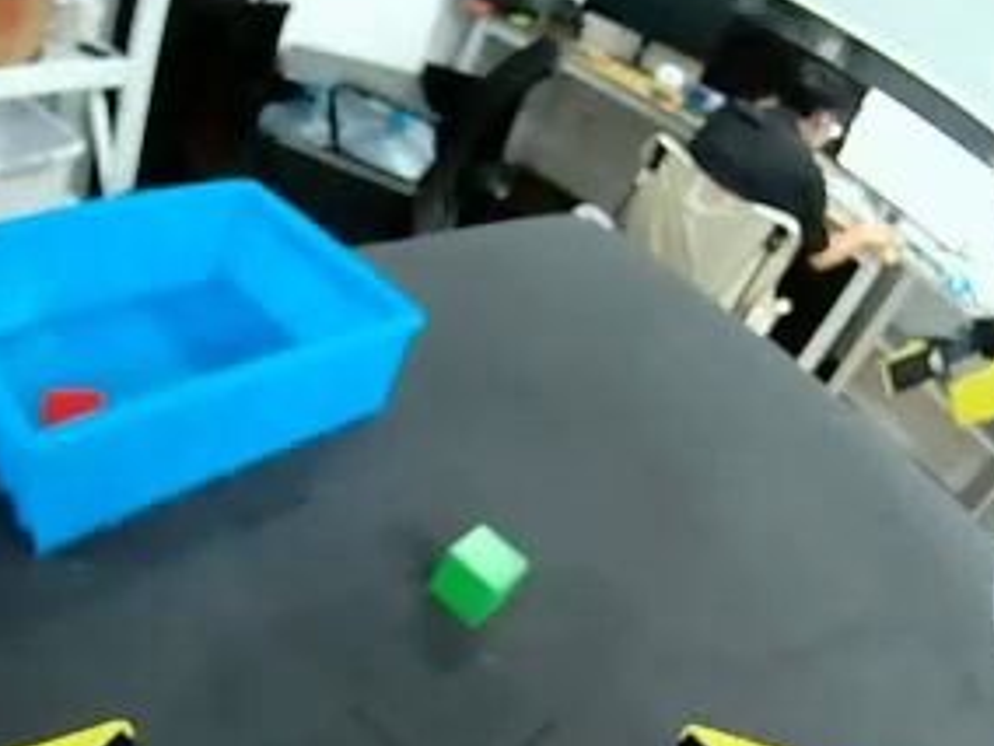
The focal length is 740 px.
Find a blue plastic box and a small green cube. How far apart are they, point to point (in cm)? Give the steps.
Blue plastic box: pixel (229, 334), depth ≈ 44.1 cm
Small green cube: pixel (481, 572), depth ≈ 33.1 cm
Gap across the image ≈ 19.2 cm
Depth gap = 44.1 − 33.1 = 11.0 cm
Total distance = √(gap across the image² + depth gap²) = √(19.2² + 11.0²) = 22.1 cm
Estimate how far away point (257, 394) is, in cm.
33.3
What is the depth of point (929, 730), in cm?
39.0
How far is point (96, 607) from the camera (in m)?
0.283
